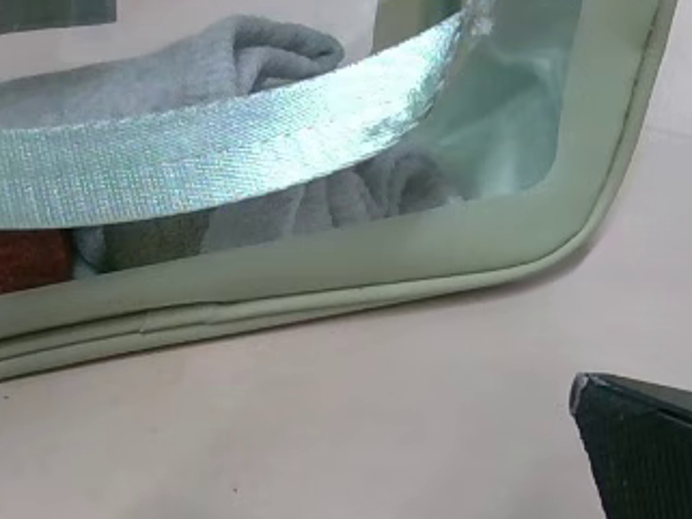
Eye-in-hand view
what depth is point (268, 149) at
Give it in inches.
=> I'd say 7.0in.
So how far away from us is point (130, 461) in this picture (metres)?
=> It's roughly 0.161m from the lens.
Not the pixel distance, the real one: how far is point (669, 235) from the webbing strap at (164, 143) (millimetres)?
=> Just about 139mm.
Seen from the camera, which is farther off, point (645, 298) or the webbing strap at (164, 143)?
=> Point (645, 298).
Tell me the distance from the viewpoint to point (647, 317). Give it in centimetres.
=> Its depth is about 21.0cm.
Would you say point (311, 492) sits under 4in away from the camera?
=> no
